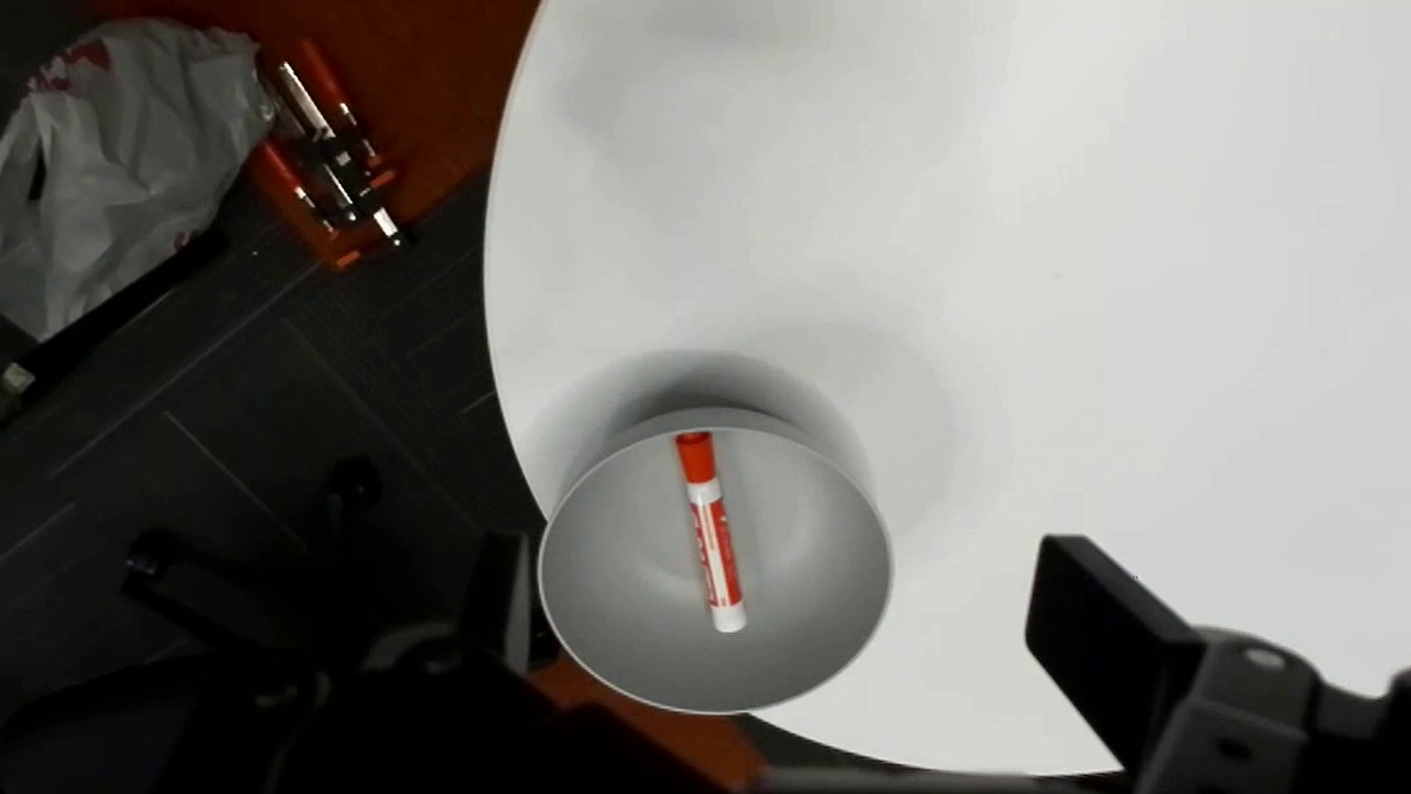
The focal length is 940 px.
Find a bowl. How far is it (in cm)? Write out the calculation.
Position in the image: (798, 641)
Edges: (592, 464), (837, 673)
Size in the image = sqrt((837 - 592)^2 + (673 - 464)^2) = 322 px
True size: about 16.6 cm
Distance = focal length * true size / size in the image = 940 * 16.6 / 322 = 48.5 cm
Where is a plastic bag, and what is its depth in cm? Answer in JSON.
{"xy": [119, 168], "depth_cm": 91.7}
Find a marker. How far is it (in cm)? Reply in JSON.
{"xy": [713, 536], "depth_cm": 50.1}
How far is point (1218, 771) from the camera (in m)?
0.09
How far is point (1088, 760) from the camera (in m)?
0.59
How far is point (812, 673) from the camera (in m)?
0.49
